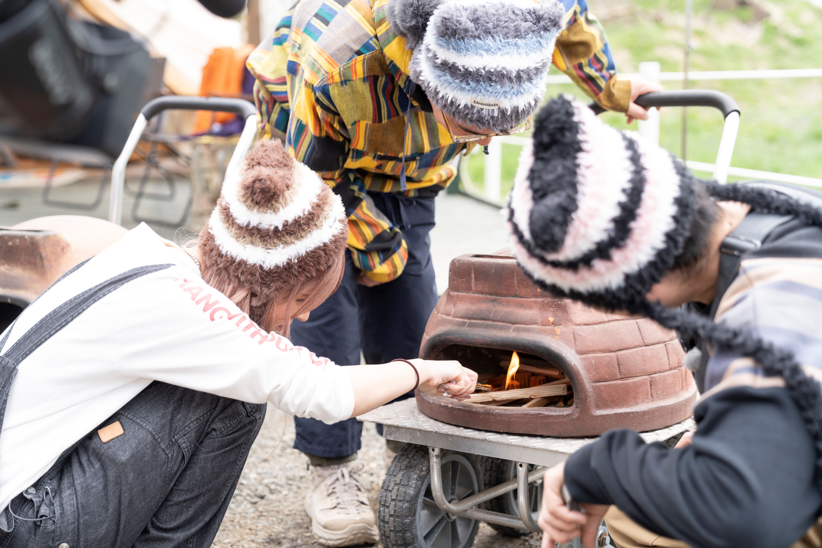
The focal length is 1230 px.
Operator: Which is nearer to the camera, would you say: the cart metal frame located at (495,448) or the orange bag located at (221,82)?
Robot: cart metal frame
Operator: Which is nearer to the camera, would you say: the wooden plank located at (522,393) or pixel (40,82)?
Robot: pixel (40,82)
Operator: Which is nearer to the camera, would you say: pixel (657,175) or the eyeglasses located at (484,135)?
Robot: pixel (657,175)
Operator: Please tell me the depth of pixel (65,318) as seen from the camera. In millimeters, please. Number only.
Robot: 1704
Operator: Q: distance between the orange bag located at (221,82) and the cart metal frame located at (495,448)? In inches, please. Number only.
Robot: 116.9
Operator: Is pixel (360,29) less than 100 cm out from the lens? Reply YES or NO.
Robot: NO.
